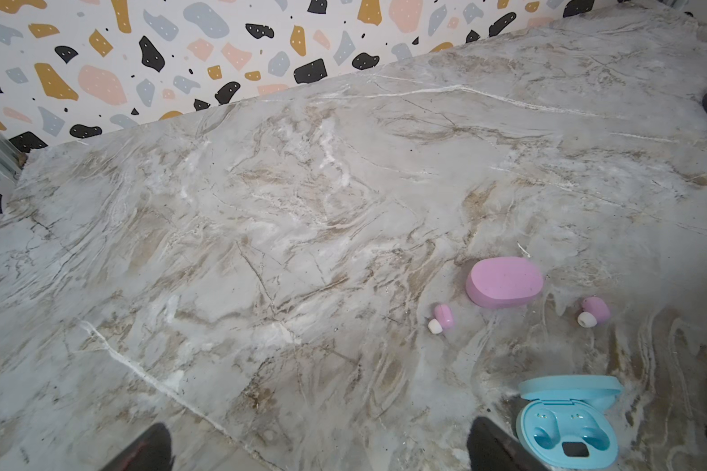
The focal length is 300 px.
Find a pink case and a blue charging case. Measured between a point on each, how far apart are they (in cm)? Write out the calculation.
Pink case: pixel (504, 280), depth ~ 26.2 cm
Blue charging case: pixel (564, 429), depth ~ 20.9 cm
Offset in the image plane ~ 9.5 cm
Depth offset = 26.2 - 20.9 = 5.3 cm
Total distance = sqrt(offset in the image plane**2 + depth offset**2) = sqrt(9.5**2 + 5.3**2) = 10.9 cm
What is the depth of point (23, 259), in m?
0.376
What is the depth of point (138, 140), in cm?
48.3
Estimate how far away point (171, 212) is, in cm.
39.0
